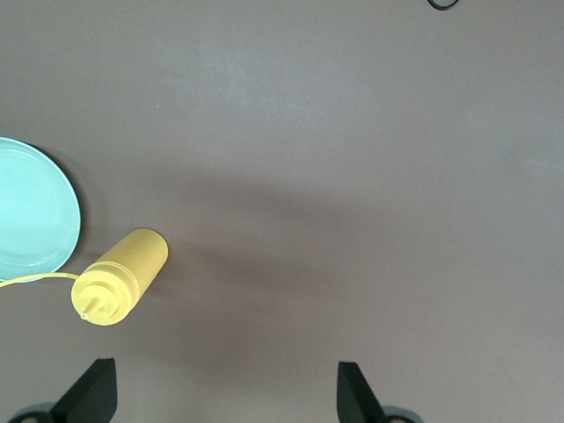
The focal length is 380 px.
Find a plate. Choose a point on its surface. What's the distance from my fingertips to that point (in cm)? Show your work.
Where the fingertips would meet: at (230, 369), depth ≈ 16.4 cm
Plate: at (10, 201), depth ≈ 51.1 cm
Forward = object depth - fingertip depth = 51.1 - 16.4 = 34.7 cm
Right of the fingertips ≈ -32.5 cm
Down from the fingertips ≈ -10.1 cm
Total distance = √(forward² + right² + down²) = √(34.7² + (-32.5)² + (-10.1)²) = 48.6 cm
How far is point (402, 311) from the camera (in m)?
0.564
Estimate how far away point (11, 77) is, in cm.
47.5
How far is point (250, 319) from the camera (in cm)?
56.6
